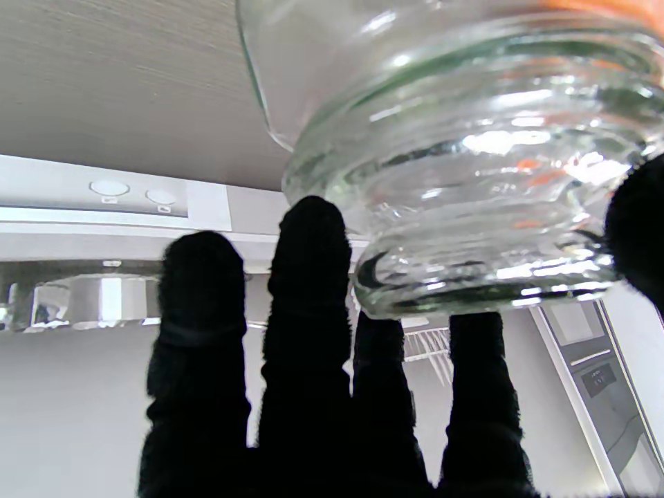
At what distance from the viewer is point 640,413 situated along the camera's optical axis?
2.624ft

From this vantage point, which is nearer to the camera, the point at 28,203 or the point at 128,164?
the point at 28,203

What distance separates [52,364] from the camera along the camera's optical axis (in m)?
0.285

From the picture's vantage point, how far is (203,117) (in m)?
0.304

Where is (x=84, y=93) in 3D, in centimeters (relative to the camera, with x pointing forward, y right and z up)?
(26.6, -16.8, 10.6)

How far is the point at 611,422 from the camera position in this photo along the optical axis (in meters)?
0.702

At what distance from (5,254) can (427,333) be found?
422 mm

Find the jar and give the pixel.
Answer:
(459, 139)

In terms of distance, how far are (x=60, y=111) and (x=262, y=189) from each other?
0.658ft

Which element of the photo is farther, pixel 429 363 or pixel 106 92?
pixel 429 363

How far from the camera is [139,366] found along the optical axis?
0.308 meters

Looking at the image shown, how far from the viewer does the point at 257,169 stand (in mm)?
396

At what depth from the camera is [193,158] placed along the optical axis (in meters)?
0.362

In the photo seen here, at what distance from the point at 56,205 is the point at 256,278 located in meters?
0.185

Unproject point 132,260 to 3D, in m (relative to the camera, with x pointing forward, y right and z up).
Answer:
(0.342, -0.174, -0.010)

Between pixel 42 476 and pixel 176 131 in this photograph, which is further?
pixel 176 131

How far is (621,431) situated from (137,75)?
966 millimetres

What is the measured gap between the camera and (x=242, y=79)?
265 mm
